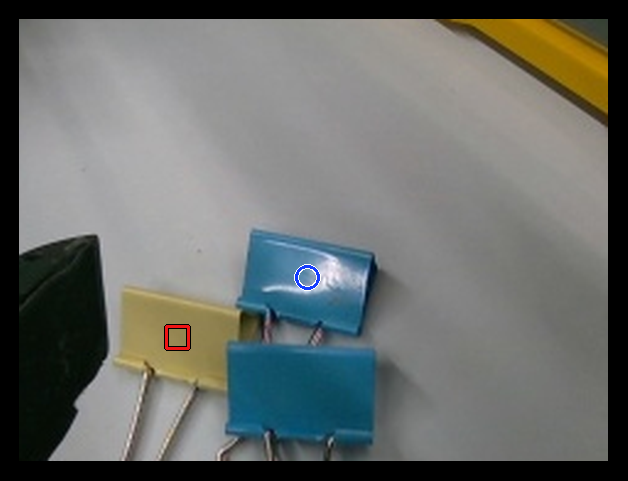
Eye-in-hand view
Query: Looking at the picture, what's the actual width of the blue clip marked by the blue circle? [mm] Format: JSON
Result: {"answer_mm": 27}
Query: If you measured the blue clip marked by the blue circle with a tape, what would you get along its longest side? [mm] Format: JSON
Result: {"answer_mm": 41}
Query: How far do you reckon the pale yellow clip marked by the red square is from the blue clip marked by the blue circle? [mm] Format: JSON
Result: {"answer_mm": 45}
